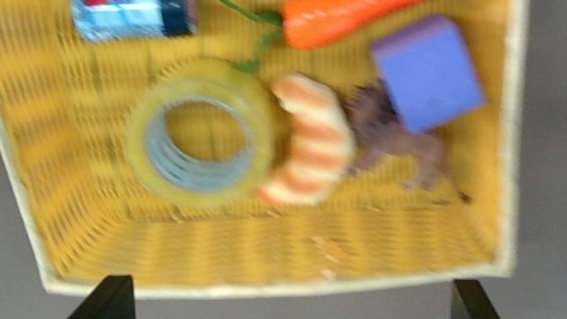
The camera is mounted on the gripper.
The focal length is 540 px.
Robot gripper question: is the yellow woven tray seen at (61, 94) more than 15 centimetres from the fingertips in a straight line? Yes
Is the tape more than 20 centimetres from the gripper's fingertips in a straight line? Yes
